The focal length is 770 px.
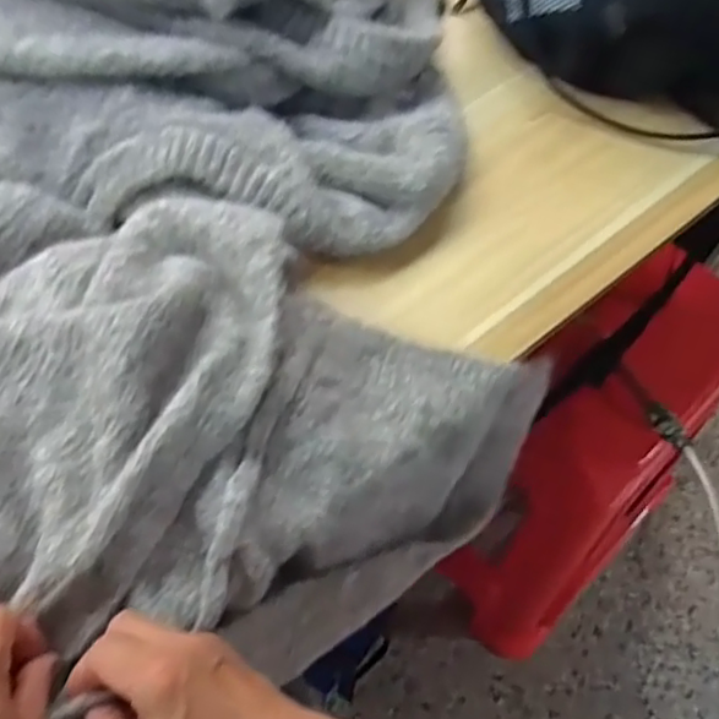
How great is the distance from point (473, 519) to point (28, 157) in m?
0.43

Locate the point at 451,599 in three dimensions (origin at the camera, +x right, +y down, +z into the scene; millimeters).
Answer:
(138, 359, 1118)

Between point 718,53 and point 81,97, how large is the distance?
50.3 centimetres

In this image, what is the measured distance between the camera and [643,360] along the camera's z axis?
2.607ft

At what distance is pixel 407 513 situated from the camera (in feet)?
1.80

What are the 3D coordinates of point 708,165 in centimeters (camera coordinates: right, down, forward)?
(28.6, -15.7, 62.8)

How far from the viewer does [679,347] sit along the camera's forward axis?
78.7 cm

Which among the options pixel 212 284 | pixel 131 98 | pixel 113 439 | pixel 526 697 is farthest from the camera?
pixel 526 697

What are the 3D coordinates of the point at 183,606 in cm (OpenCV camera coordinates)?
(-10.3, 14.6, 44.6)

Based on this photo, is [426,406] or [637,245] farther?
[637,245]

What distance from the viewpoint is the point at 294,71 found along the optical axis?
589mm

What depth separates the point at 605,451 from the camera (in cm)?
75.5

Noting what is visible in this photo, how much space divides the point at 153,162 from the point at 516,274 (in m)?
0.27

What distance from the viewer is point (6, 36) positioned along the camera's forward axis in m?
0.54

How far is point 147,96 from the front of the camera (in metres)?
0.55

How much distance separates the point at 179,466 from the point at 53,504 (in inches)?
2.82

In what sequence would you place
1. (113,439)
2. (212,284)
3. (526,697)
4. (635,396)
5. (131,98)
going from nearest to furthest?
(113,439)
(212,284)
(131,98)
(635,396)
(526,697)

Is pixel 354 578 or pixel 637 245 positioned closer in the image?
pixel 354 578

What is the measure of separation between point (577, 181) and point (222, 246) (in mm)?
301

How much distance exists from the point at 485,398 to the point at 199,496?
0.20 meters

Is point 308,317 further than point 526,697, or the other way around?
point 526,697

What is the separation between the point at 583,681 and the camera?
1.07 m

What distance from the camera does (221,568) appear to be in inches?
17.78
